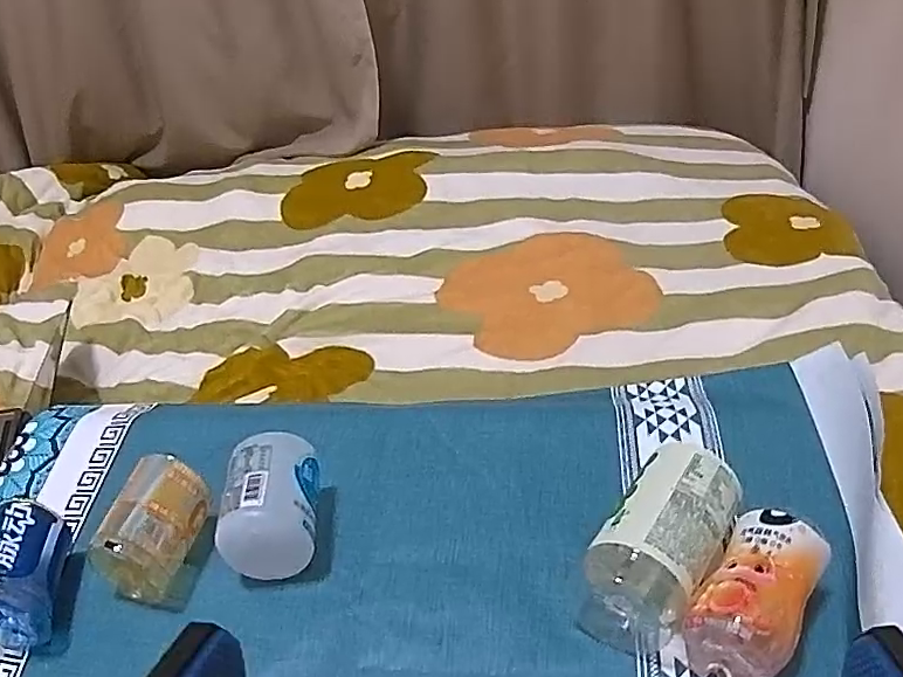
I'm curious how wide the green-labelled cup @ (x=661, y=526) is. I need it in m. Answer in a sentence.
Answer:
The width across the green-labelled cup @ (x=661, y=526) works out to 0.058 m.
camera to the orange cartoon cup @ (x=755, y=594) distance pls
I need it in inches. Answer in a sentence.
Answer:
From the lens, the orange cartoon cup @ (x=755, y=594) is about 13.0 in away.
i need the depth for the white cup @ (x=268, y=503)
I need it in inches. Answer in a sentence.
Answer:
The distance between the lens and the white cup @ (x=268, y=503) is 15.2 in.
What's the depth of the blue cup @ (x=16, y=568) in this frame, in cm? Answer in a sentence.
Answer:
The camera sees the blue cup @ (x=16, y=568) at a depth of 35.4 cm.
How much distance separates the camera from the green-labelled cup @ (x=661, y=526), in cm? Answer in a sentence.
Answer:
Seen from the camera, the green-labelled cup @ (x=661, y=526) lies at a depth of 35.9 cm.
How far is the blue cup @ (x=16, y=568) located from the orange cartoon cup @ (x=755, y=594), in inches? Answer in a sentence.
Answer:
Measured point to point, the blue cup @ (x=16, y=568) and the orange cartoon cup @ (x=755, y=594) are 16.8 in apart.
